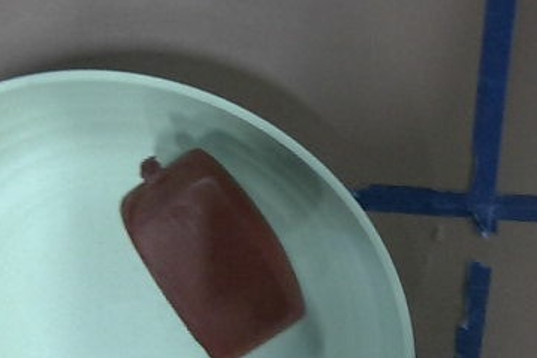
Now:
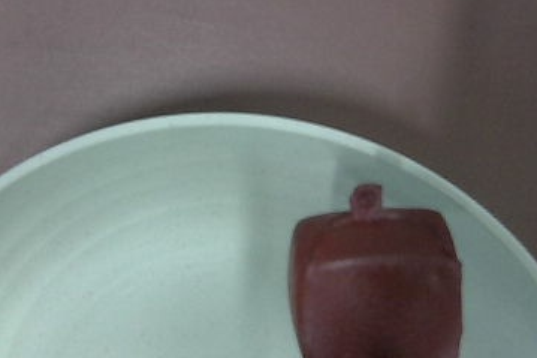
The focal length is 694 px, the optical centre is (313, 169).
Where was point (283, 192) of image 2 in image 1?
[142, 133]
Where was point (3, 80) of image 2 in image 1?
out of view
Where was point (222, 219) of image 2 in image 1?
[96, 158]
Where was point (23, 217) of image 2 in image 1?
out of view
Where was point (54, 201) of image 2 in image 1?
out of view
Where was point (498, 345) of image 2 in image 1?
[327, 245]
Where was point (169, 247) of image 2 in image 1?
[57, 184]
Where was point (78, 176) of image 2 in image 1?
out of view
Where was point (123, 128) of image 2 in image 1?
out of view
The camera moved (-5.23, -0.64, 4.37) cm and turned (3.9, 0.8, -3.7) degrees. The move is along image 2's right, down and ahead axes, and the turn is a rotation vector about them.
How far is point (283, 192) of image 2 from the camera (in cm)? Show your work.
In image 1: (142, 133)
Lens distortion: small
Corrected for the turn = (142, 133) rotated by (-3.9, -0.8, 3.7) degrees = (133, 169)
Disparity in x = 133 − 283 = -150 px
Pixels from centre = 133 − 313 = -180 px
Depth = (focal length × move right − pixels from centre × move ahead) ÷ disparity = (694 × (-5.23) − (-180) × 4.37) ÷ (-150) = (-3629.62 − (-786.6)) ÷ (-150) = -2843.02 ÷ (-150) = 19.0 cm
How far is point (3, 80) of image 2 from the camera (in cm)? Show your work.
In image 1: out of view, so can't triangulate
Depth by eye ≈ 19.3 cm
